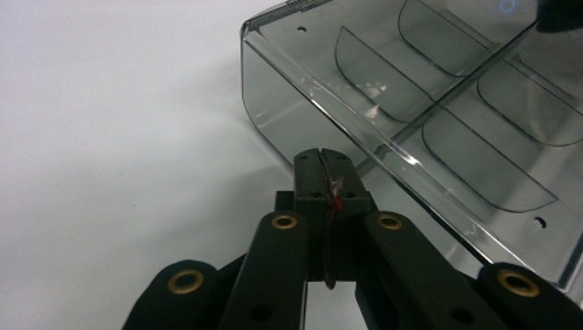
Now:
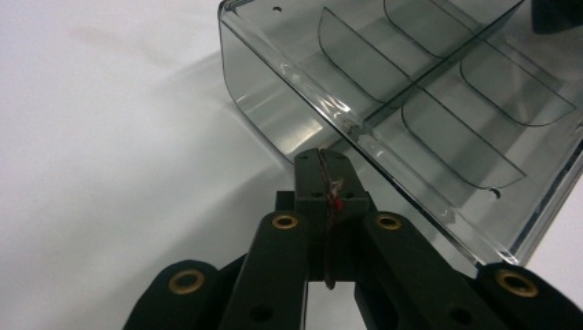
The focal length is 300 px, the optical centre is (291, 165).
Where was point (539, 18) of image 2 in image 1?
moved
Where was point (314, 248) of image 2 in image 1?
on the gripper
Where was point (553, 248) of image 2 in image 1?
out of view
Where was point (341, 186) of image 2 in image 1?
on the gripper
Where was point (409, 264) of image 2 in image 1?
on the gripper
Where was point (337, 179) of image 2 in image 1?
on the gripper
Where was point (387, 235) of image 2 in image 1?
on the gripper
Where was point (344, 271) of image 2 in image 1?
on the gripper
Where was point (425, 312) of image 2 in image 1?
on the gripper
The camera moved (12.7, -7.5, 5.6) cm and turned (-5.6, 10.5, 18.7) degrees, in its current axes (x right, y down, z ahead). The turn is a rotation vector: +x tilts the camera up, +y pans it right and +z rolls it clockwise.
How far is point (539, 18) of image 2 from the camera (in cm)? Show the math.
Same point in image 1: it moved, so can't triangulate
Depth ~ 18.6 cm
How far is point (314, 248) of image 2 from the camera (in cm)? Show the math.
Same point in image 1: it moves with the camera, so can't triangulate
Depth ~ 7.8 cm
